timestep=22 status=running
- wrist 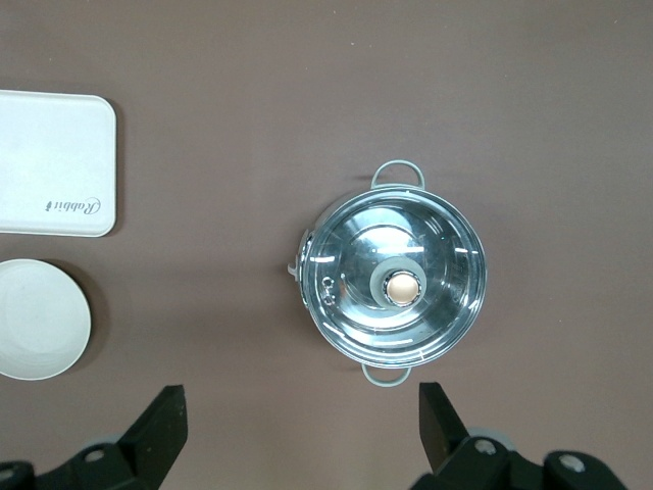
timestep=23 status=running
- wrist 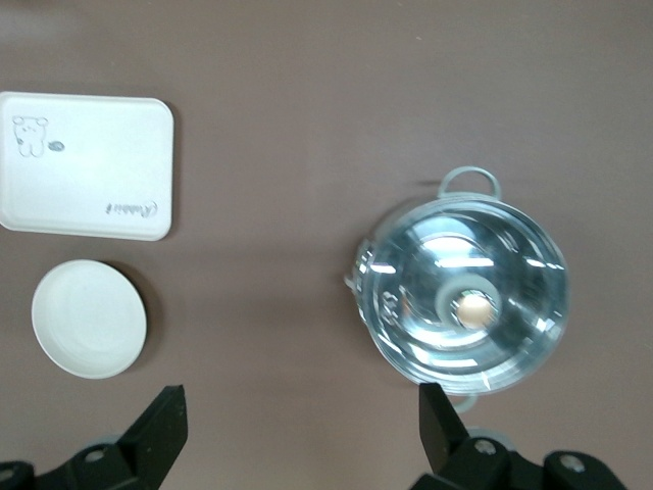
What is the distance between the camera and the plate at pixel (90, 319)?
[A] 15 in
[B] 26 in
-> B
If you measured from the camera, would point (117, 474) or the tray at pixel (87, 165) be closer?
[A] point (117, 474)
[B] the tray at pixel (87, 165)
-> A
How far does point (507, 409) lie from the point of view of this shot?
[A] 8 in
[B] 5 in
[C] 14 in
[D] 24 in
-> D
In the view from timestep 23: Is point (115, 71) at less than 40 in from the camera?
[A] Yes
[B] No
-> A
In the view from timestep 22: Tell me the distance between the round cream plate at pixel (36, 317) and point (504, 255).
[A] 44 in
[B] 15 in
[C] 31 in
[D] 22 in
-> C
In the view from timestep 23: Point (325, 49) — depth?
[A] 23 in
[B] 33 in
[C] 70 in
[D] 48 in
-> A
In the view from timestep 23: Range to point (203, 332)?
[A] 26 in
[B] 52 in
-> A
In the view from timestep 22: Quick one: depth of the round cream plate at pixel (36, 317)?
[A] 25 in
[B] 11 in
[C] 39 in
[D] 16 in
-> A
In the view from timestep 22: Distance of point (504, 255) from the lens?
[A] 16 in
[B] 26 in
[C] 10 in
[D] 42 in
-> B
